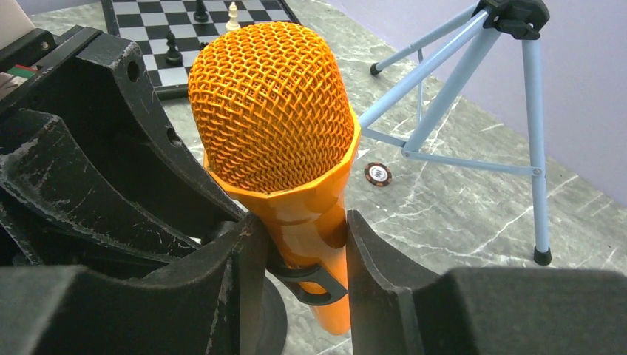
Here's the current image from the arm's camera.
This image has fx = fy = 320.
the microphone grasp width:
4.5 cm
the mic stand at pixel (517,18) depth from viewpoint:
26.0 cm
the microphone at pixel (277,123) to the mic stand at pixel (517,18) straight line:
27.4 cm
